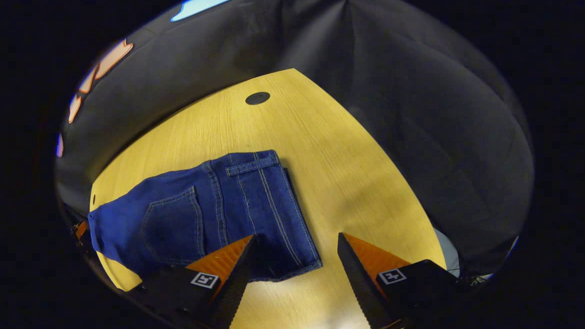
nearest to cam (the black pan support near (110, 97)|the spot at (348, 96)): Not in frame
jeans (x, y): (236, 198)
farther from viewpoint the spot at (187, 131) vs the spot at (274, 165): spot at (187, 131)
